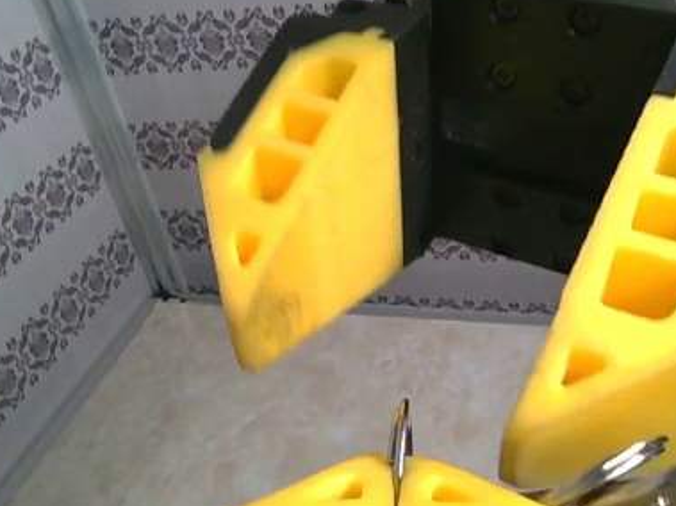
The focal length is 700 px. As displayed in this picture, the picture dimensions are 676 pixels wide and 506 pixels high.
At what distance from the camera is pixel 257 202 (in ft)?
0.401

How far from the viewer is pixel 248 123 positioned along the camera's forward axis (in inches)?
5.13

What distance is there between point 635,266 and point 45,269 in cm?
85.5

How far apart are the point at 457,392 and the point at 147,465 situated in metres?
0.340

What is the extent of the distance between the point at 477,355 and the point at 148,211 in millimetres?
494

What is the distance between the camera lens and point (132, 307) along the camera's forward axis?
100.5 cm

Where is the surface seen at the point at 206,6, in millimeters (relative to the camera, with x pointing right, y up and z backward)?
(-146, 275, -787)

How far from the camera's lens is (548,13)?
5.24 inches

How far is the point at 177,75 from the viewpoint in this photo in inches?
33.63

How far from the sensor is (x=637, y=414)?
0.092m

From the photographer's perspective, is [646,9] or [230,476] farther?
[230,476]

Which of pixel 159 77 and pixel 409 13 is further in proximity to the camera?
pixel 159 77

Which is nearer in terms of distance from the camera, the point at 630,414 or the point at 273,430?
the point at 630,414

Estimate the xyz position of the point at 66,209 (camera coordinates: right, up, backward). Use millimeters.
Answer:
(-333, 54, -889)

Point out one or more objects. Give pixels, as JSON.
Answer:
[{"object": "keyring", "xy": [400, 435]}]

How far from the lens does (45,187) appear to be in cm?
85.2

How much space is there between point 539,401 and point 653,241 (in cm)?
2.9

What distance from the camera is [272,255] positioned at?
11.6cm
